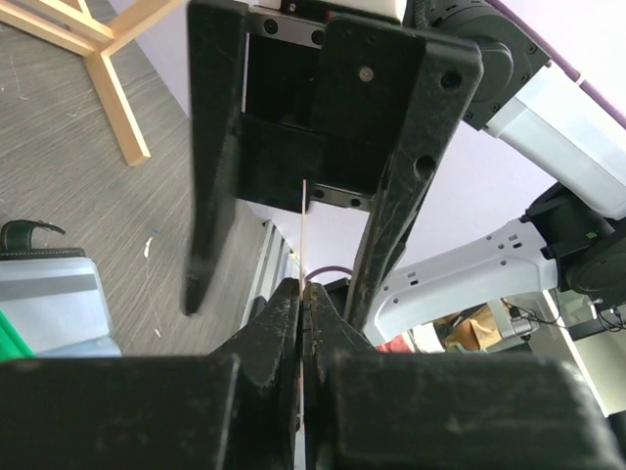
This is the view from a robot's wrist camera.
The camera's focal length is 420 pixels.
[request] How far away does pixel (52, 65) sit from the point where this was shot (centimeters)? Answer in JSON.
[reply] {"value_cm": 40.4}
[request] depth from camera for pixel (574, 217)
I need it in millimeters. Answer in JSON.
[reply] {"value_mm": 386}
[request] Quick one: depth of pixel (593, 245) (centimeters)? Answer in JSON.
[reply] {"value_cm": 37.1}
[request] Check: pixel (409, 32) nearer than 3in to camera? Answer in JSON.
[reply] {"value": false}
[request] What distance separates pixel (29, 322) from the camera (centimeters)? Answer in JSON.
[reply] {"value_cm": 26.2}
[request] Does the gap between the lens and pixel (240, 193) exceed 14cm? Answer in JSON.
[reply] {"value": true}
